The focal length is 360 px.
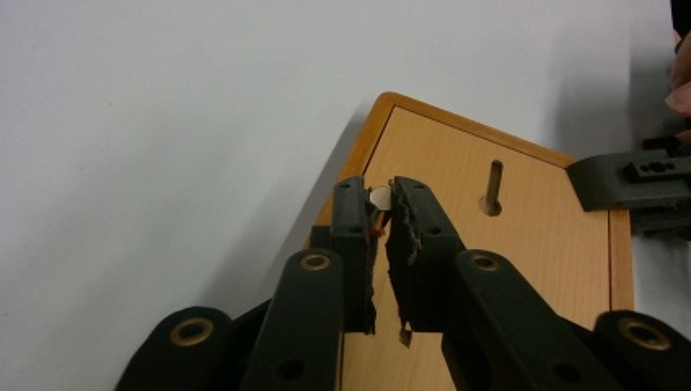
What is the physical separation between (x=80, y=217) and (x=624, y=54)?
38.9cm

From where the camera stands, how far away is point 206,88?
0.560 feet

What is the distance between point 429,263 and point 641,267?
0.19 m

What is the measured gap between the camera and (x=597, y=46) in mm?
286

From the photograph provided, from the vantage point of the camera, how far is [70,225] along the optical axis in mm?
129

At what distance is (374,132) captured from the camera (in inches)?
6.14

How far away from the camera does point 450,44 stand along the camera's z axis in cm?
23.6

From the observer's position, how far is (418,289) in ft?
0.24

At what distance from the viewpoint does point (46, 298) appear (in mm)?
118

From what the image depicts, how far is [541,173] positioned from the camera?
16.0 centimetres

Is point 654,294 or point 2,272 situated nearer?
point 2,272

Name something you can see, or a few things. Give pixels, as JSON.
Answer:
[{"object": "small metal pin", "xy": [378, 196]}]

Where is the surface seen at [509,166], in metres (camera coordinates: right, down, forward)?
(0.073, -0.013, 0.157)

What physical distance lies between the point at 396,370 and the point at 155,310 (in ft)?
0.28

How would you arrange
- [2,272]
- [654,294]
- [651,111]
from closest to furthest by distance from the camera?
[2,272], [654,294], [651,111]

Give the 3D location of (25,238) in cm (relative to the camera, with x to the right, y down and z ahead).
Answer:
(-11.3, 1.5, 12.4)

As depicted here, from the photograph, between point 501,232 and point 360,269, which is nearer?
point 360,269
